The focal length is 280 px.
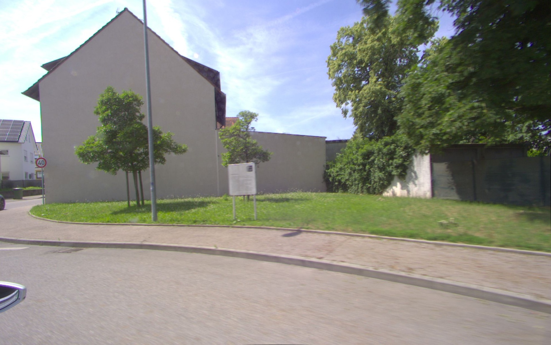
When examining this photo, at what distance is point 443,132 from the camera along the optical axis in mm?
8730

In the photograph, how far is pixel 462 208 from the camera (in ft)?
27.1

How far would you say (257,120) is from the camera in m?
13.8

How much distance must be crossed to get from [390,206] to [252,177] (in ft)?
14.4

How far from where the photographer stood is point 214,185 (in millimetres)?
18543

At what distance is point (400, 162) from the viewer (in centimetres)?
1319

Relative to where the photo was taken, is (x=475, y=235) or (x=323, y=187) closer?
(x=475, y=235)

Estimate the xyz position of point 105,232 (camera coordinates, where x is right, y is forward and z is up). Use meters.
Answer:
(-4.81, 7.97, -1.49)

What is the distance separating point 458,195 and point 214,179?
44.3 feet

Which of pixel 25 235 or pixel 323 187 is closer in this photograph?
pixel 25 235

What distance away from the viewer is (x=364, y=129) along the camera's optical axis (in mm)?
24639

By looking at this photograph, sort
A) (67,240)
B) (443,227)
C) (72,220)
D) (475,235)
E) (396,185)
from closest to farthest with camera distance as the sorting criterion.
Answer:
(475,235) → (443,227) → (67,240) → (72,220) → (396,185)

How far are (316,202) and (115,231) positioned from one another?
7.27 meters

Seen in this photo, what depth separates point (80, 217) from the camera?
33.0 ft

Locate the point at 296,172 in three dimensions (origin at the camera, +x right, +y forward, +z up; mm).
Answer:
(1501, 20206, 378)

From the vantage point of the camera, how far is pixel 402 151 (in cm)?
1335

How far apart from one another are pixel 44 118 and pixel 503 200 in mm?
23012

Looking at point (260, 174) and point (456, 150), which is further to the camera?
point (260, 174)

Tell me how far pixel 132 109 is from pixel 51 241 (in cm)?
630

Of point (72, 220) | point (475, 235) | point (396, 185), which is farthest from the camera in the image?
point (396, 185)

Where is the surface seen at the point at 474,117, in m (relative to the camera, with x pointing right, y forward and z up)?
(5.59, 7.92, 1.63)

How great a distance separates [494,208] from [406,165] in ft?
16.1

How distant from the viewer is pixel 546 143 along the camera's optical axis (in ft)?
62.9
